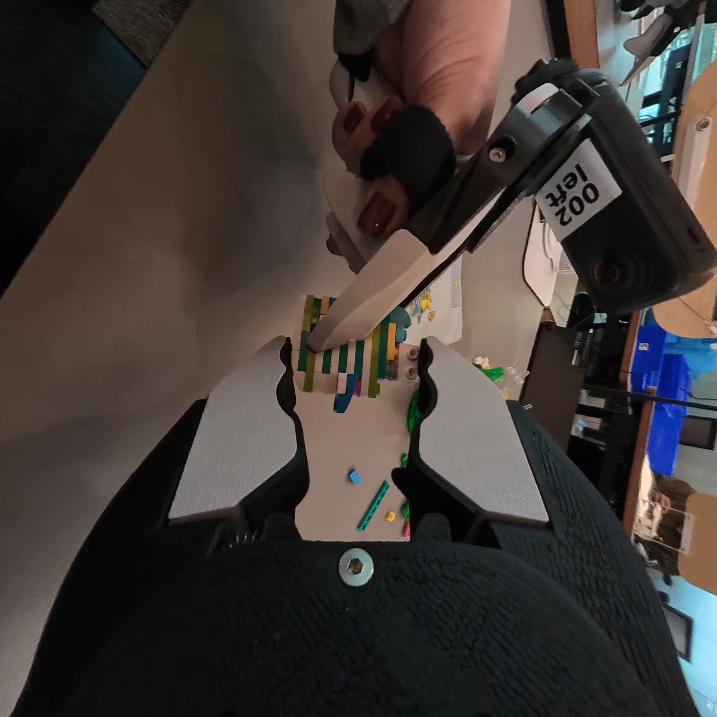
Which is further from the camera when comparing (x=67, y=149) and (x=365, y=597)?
(x=67, y=149)

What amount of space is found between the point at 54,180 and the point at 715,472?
4220mm

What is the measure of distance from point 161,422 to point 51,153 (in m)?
0.194

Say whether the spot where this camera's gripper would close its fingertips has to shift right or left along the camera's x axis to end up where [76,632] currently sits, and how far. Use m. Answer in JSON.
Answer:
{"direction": "left", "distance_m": 0.042}

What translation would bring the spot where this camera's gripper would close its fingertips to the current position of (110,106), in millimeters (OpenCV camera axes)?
(-177, -172, 70)

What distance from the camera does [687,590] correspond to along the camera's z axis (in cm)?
242.9

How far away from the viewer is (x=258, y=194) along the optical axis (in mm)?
172

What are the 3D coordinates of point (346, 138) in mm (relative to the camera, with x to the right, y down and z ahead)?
(-6, -102, 139)

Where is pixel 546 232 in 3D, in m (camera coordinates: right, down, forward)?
(0.309, -0.208, 0.496)

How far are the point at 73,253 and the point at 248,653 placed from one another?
0.155m

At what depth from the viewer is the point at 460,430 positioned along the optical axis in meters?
0.081

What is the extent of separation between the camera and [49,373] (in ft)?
0.404

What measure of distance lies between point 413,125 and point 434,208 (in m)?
0.028

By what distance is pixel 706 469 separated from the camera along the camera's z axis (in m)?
2.645

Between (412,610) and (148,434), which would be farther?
(148,434)

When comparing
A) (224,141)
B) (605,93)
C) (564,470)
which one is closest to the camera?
(564,470)

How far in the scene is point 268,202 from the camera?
0.177m

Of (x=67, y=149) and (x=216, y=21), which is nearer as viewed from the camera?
(x=216, y=21)

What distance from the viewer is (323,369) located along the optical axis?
0.390ft

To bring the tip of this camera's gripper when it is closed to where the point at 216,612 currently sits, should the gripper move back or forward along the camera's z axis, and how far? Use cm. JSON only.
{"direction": "back", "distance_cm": 10.0}

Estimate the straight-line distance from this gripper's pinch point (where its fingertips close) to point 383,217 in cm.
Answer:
5.6

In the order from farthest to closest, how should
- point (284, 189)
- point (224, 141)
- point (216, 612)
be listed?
point (284, 189)
point (224, 141)
point (216, 612)

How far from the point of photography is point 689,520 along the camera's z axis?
1179 mm

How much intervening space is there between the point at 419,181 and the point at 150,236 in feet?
0.406

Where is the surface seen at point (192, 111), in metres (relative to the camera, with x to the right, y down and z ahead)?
(-0.081, -0.120, 0.146)

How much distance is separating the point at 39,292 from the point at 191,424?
0.322ft

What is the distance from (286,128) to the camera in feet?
0.587
